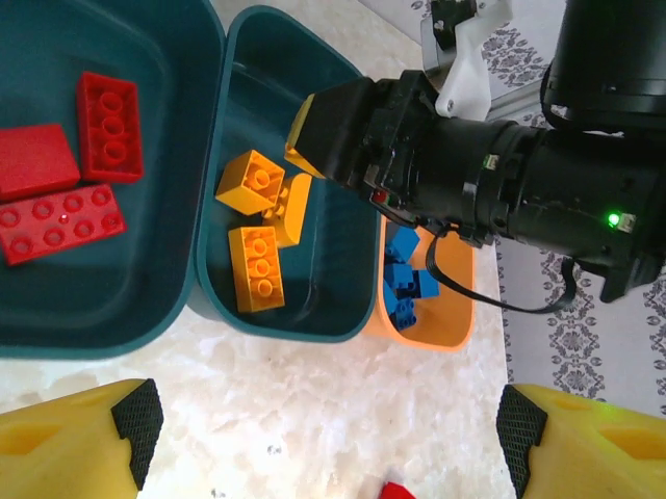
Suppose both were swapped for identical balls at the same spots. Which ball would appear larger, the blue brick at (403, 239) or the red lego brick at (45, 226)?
the red lego brick
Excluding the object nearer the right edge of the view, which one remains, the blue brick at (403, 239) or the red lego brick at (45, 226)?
the red lego brick
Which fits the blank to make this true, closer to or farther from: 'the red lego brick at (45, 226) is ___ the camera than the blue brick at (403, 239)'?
closer to
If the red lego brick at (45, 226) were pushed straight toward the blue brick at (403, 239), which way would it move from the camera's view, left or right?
right
